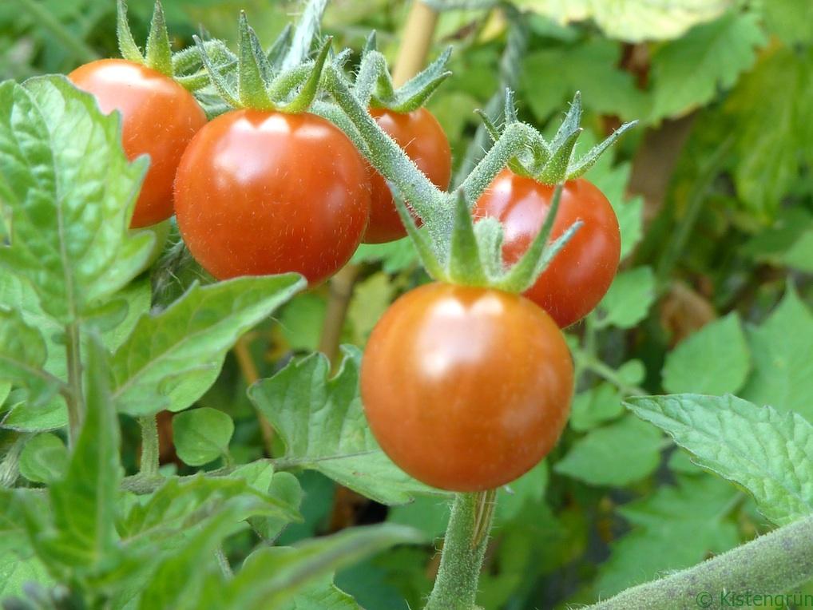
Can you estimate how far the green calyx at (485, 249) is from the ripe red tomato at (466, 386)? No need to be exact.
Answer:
2 cm or so.
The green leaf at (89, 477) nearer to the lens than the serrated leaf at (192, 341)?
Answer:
Yep
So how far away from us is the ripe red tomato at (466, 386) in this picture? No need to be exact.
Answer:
17 cm, roughly.
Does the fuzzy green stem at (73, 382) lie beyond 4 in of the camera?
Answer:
Yep
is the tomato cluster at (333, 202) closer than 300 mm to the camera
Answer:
Yep
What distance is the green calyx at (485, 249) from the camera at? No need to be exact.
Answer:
About 19 cm.
